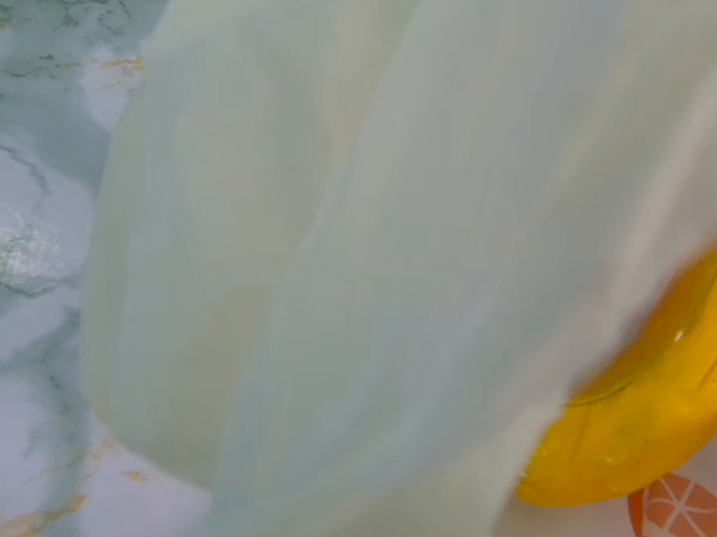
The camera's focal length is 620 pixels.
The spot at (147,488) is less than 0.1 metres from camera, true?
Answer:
No
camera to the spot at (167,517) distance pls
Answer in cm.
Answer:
Approximately 17.6 centimetres.
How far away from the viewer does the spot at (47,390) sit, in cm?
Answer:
16.6 centimetres.
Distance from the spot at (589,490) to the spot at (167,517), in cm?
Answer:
11.1 centimetres or so.
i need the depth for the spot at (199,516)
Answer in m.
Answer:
Roughly 0.178 metres.
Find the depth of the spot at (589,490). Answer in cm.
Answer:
I'd estimate 18.1 centimetres.
